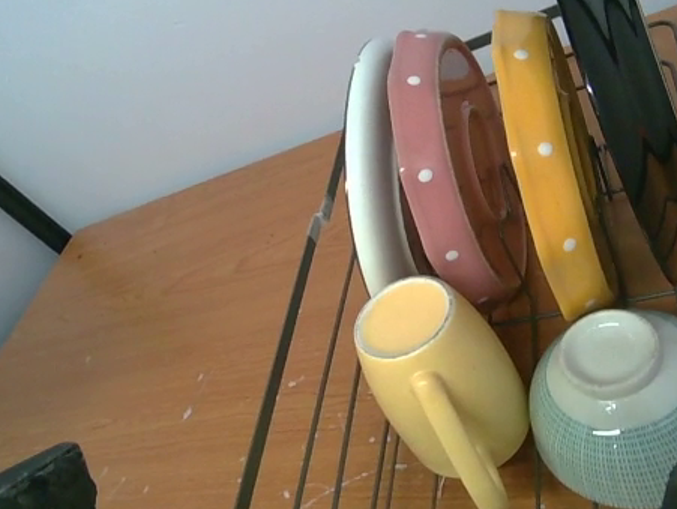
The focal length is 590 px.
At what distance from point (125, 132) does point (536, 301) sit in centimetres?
63.5

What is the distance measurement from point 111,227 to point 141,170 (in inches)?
4.15

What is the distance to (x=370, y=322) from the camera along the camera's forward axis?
0.311 metres

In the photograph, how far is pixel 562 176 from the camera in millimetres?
264

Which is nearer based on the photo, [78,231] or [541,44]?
[541,44]

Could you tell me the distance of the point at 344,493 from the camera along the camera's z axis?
393 millimetres

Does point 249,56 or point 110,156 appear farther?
point 110,156

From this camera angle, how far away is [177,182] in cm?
88.4

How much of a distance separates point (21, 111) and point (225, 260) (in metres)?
0.406

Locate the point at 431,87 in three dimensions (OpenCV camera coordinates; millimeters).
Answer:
(50, -89, 316)

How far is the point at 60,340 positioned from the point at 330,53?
488 mm

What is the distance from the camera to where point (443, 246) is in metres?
0.314

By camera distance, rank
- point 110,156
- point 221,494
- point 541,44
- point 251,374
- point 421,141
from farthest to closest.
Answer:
point 110,156 → point 251,374 → point 221,494 → point 421,141 → point 541,44

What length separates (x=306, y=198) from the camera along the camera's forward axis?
0.669 m

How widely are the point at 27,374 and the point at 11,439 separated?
0.101 m

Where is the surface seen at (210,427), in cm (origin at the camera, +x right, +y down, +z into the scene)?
(-10.9, 14.8, 50.5)

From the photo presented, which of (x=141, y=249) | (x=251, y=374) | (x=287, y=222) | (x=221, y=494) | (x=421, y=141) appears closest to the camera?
(x=421, y=141)

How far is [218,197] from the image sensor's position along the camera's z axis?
789 millimetres

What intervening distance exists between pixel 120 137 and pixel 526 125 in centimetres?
69.9

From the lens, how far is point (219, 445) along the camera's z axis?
0.484 metres

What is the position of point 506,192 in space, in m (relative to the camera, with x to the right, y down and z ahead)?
(0.116, -0.042, 0.399)

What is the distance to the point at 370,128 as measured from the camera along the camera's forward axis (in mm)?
324

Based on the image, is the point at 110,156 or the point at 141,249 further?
the point at 110,156
